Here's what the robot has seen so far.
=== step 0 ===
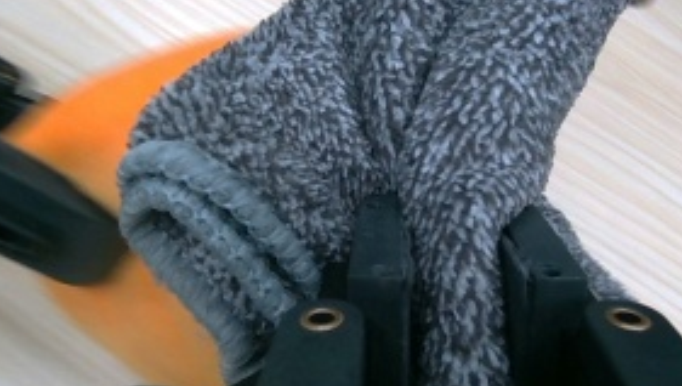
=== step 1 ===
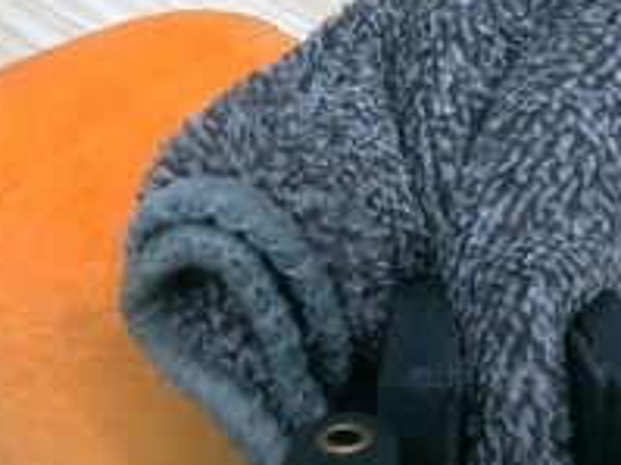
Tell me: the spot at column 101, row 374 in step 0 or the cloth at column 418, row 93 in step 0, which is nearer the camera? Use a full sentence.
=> Between the spot at column 101, row 374 in step 0 and the cloth at column 418, row 93 in step 0, the one more in the foreground is the cloth at column 418, row 93 in step 0.
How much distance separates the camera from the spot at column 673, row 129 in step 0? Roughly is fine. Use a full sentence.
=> The z-distance from the camera to the spot at column 673, row 129 in step 0 is 30 cm.
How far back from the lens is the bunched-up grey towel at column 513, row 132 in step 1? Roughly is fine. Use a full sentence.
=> The image puts the bunched-up grey towel at column 513, row 132 in step 1 at a depth of 9 cm.
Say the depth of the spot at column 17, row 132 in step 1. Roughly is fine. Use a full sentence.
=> From where the picture was taken, the spot at column 17, row 132 in step 1 is about 13 cm away.
